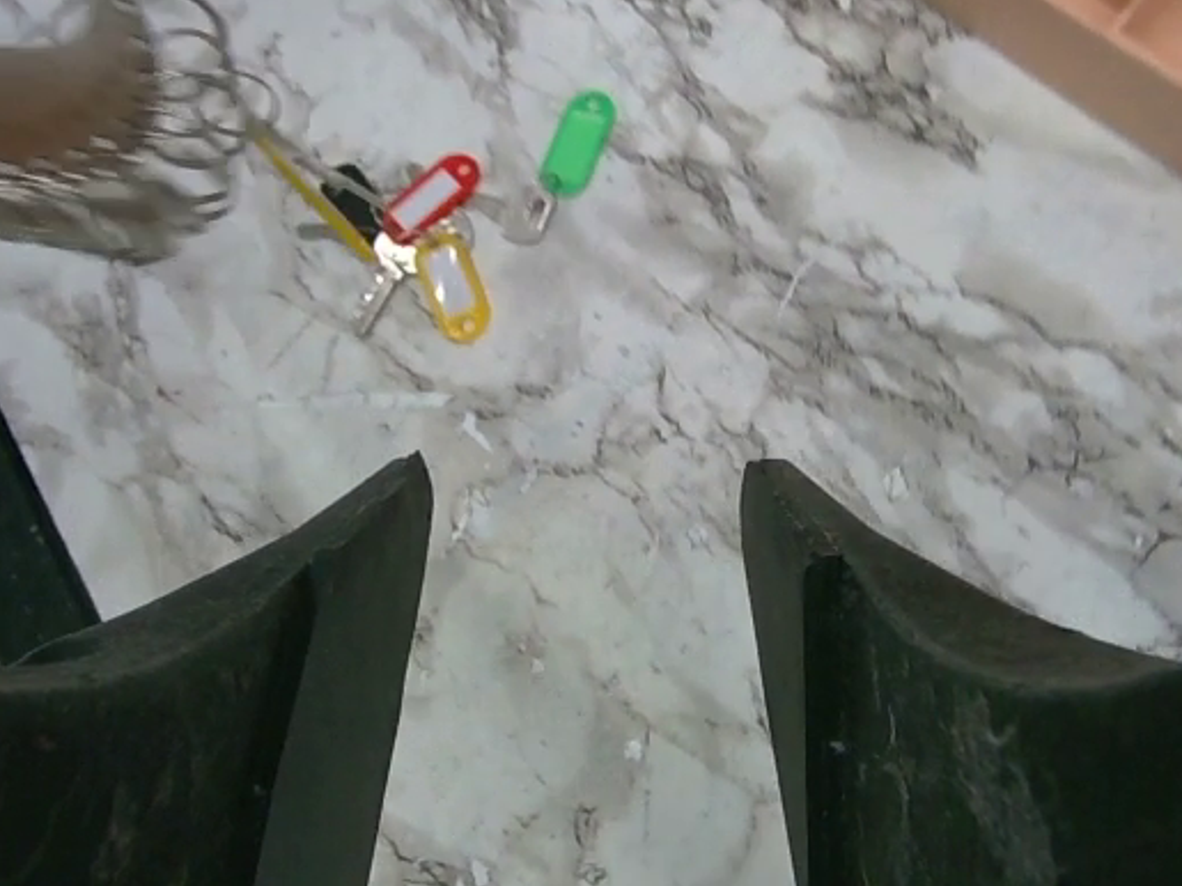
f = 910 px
Is the yellow tag near x=455, y=299 more than 40 mm wide from edge to edge?
(A) No (B) Yes
A
In image coordinates, must the yellow tag near x=455, y=299 move up or down to reach the green-tagged key near x=588, y=118?
(A) down (B) up
B
